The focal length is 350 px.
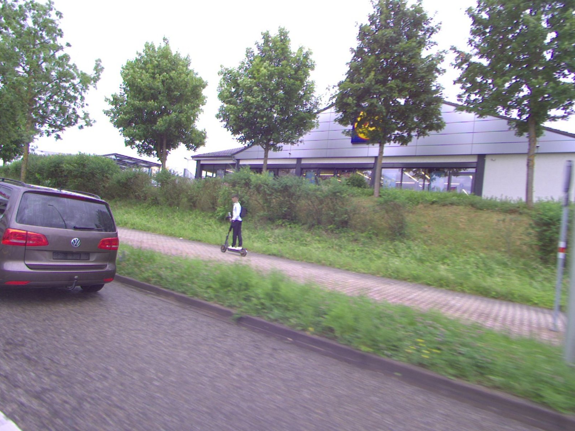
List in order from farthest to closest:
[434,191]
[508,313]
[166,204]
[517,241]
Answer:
1. [166,204]
2. [434,191]
3. [517,241]
4. [508,313]

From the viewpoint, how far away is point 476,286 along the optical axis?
9803 mm

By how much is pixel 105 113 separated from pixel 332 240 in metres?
20.2

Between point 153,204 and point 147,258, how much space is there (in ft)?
53.1

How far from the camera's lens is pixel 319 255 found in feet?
40.9

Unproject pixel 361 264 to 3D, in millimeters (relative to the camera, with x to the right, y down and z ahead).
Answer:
(2522, 1592, 11994)

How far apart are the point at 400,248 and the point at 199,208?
12084mm

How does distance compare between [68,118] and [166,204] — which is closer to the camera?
[68,118]

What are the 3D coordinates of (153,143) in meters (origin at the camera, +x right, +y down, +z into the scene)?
(-10.51, -5.47, 28.20)

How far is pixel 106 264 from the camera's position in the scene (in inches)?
196

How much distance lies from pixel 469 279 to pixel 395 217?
4.48m

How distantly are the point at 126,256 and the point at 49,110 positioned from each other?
12185mm

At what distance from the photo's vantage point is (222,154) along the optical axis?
33.0 meters

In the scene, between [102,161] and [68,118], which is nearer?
[68,118]

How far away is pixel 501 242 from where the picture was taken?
13178 millimetres

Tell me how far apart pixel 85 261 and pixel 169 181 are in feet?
57.6

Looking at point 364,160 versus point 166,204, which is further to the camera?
point 364,160

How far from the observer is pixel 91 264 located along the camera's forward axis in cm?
479

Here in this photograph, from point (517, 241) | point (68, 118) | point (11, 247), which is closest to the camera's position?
point (11, 247)

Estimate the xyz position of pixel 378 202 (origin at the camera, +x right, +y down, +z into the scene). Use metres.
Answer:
(4.31, -0.58, 16.80)

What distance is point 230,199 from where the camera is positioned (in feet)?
60.0

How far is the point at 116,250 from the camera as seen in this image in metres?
4.98

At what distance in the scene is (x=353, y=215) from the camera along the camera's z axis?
15.1 metres
